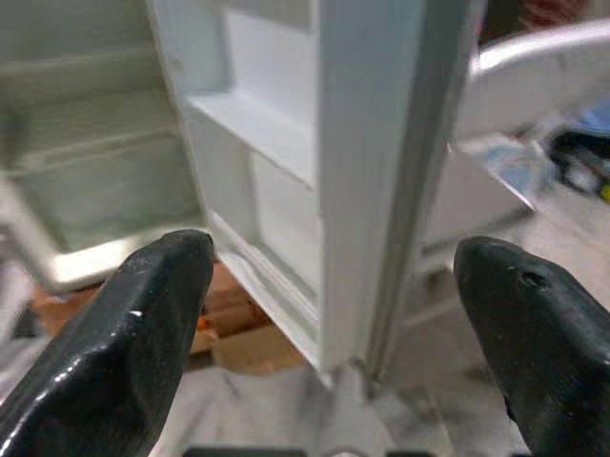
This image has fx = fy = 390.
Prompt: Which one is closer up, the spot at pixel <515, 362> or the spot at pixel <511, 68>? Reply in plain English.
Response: Should be the spot at pixel <515, 362>.

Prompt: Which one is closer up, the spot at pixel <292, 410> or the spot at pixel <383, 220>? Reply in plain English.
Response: Should be the spot at pixel <383, 220>.

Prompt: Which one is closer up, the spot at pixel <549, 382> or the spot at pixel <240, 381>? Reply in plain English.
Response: Should be the spot at pixel <549, 382>.

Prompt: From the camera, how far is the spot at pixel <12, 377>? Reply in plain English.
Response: That's 85.3 centimetres.

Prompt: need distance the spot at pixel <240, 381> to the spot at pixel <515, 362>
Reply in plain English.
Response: Straight line: 85.8 centimetres.

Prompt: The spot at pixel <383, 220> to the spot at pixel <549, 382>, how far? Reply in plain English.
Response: That's roughly 34.1 centimetres.

